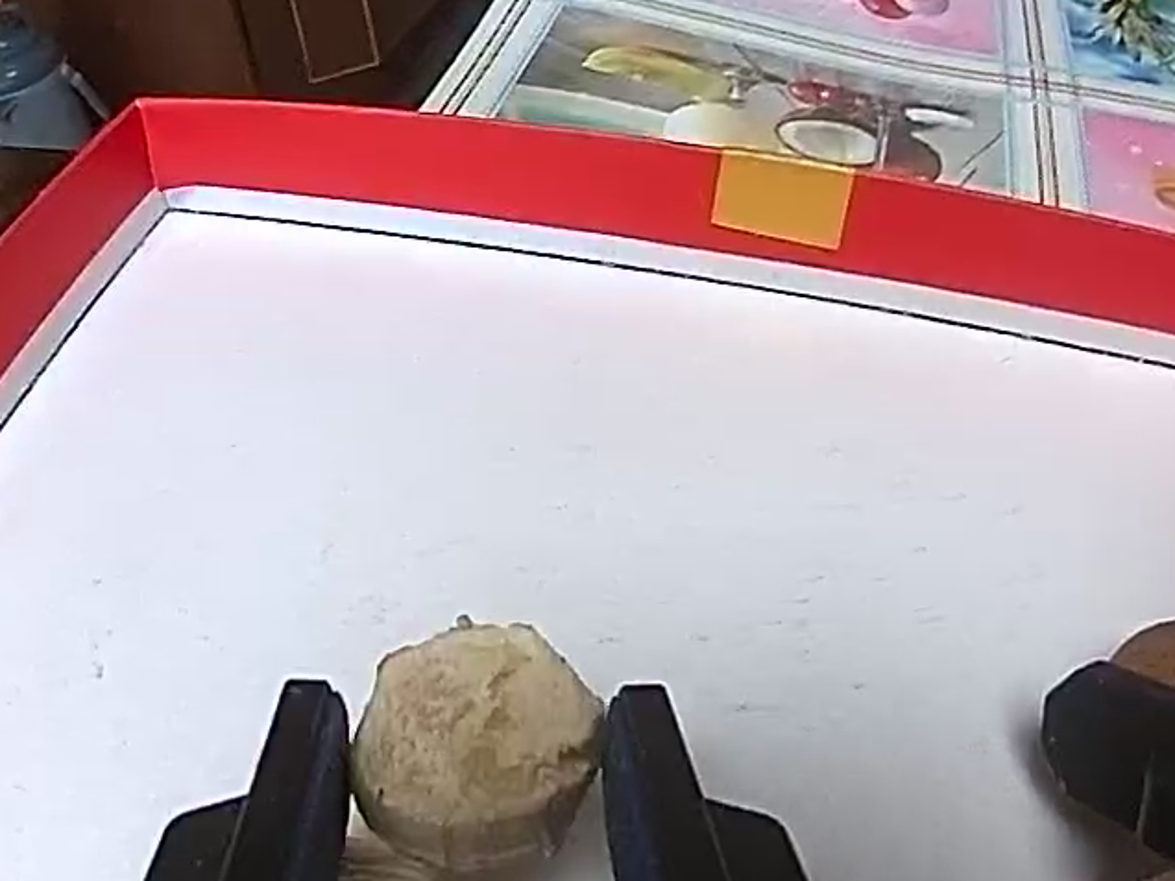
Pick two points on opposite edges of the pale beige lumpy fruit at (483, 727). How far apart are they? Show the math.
Physical size ≈ 2.6 cm
Opposite edges: (439, 866), (517, 625)
Size in the image = sqrt((517 - 439)^2 + (866 - 625)^2) = 253 px
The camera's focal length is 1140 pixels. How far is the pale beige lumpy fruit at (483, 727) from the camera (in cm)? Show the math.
Depth = focal length * physical size / size in the image = 1140 * 2.6 / 253 = 11.7 cm
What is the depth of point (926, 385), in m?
0.185
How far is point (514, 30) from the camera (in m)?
0.284
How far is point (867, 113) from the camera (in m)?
0.260
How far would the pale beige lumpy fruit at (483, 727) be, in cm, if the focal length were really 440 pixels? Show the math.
Depth = focal length * physical size / size in the image = 440 * 2.6 / 253 = 4.5 cm
